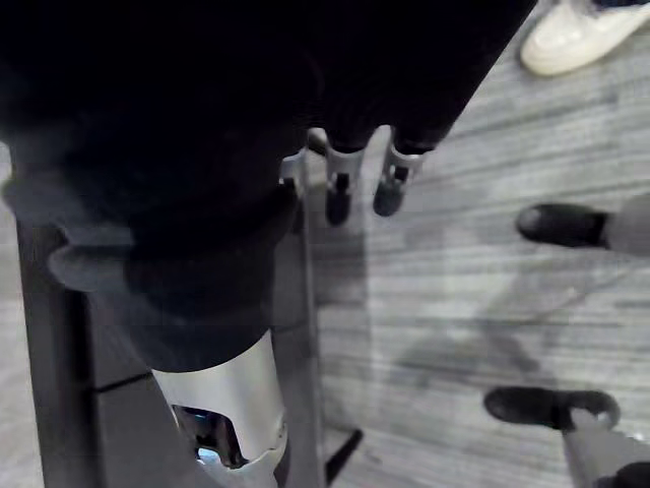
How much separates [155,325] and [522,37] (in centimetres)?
67.8

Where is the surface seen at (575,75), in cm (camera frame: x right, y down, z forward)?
(39.8, -27.5, 46.6)

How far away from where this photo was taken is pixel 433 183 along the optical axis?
580mm

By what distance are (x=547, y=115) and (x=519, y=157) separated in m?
0.072

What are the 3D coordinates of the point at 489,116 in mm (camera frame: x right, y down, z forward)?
(296, -238, 528)

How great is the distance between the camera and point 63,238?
244mm

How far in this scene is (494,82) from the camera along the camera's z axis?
52.1 centimetres

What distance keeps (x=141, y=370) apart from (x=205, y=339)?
0.941ft

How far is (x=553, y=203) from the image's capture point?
0.492 metres

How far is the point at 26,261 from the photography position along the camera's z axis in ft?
0.740

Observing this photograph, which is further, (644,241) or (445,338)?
(445,338)

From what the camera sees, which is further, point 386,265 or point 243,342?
point 386,265

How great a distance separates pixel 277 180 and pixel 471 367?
2.038ft

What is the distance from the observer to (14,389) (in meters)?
0.216

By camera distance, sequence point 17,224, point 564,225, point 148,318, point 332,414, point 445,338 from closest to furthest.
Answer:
point 148,318 < point 17,224 < point 564,225 < point 445,338 < point 332,414

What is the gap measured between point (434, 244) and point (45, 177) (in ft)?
1.973

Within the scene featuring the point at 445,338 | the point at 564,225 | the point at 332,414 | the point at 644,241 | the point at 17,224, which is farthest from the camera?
the point at 332,414

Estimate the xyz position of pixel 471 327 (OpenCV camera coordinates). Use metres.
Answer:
(0.283, 0.135, 0.562)

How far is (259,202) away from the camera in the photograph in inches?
2.47

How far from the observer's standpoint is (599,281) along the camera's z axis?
0.467 metres

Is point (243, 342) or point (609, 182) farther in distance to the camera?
point (609, 182)

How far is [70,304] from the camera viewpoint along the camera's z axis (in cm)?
24.7

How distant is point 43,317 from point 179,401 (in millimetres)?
240
